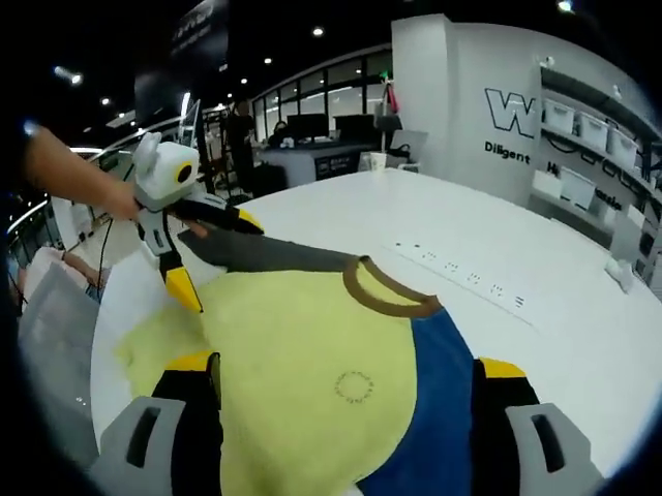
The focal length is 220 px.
How much farther from the viewer is the surface at (306, 83) than the surface at (355, 415)? Tell me briefly.
by 139.5 inches
Which has the lower depth value, the surface at (250, 195) or the surface at (257, 329)? Tell me briefly.
The surface at (257, 329) is the nearer one.
Is the surface at (274, 158) or is the surface at (333, 327) the farther one from the camera? Tell me briefly.
The surface at (274, 158) is the farther one.
distance from camera to the surface at (247, 314)? Tell me briefly.
Maybe 9.7 inches.
